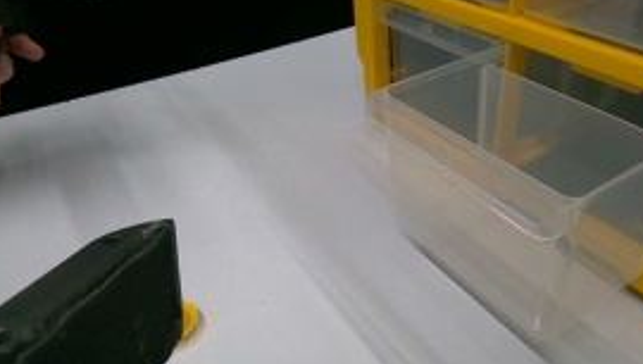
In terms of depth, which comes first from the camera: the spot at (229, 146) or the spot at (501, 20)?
The spot at (501, 20), I think.

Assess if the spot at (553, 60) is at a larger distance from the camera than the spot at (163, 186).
No

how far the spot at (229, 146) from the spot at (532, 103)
Roughly 25.6 cm.

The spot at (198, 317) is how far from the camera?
Looks like 28.2 cm.

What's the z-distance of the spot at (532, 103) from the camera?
About 25.6 cm.

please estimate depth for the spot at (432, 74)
26.3 cm or so.

